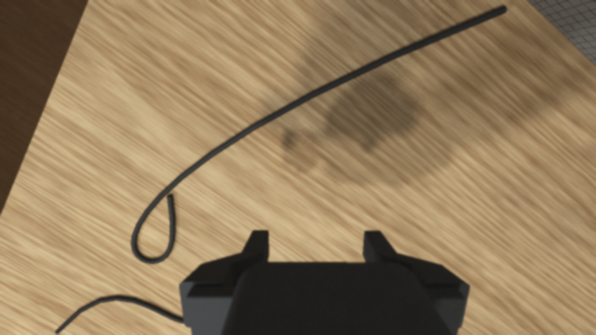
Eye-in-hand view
How far back from the lens is pixel (360, 79)?
a. 0.43 m b. 0.22 m
b
Determine the distance from pixel (575, 117) to pixel (382, 147).
a. 0.66 m b. 0.32 m c. 0.15 m d. 1.37 m
c
Depth to pixel (532, 108), please.
a. 0.32 m b. 0.47 m c. 0.21 m
c
